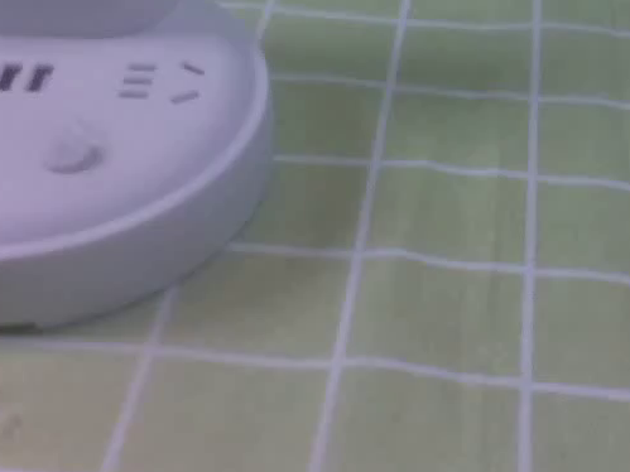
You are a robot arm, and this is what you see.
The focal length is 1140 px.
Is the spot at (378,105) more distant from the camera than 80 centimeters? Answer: No
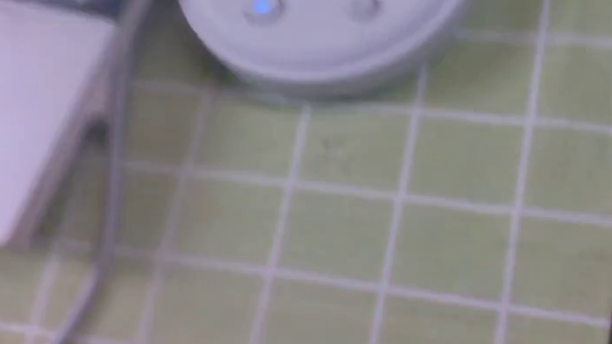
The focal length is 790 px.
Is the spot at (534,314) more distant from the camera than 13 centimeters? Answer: Yes
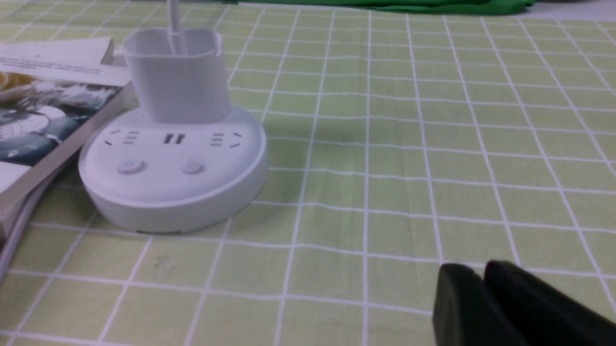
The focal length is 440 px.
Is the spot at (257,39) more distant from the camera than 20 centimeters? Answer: Yes
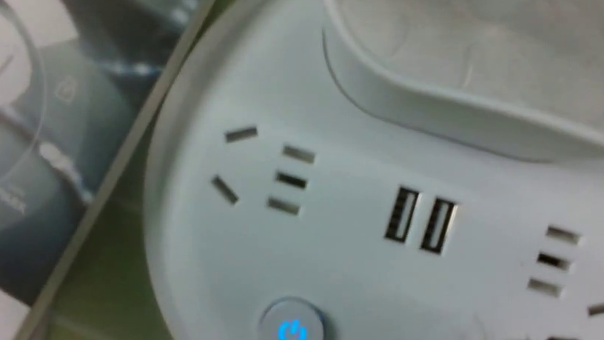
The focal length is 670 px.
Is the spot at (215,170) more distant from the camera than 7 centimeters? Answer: Yes
